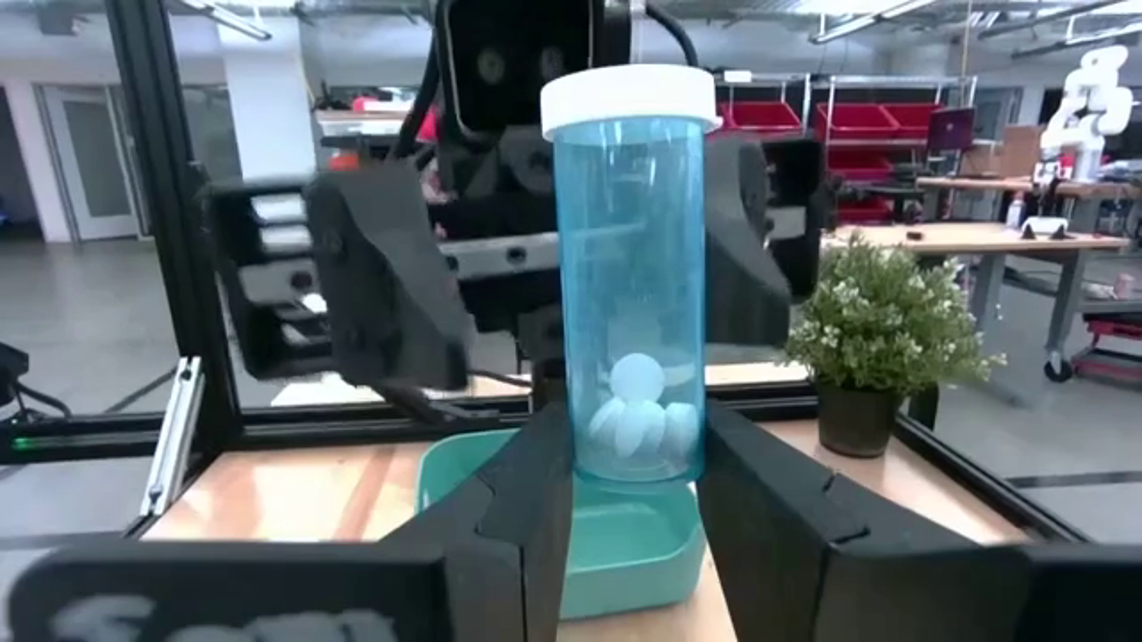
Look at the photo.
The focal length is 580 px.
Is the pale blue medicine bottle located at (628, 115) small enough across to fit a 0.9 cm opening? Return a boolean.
False
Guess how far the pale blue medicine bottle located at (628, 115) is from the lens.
8 cm
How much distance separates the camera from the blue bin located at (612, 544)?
46 cm
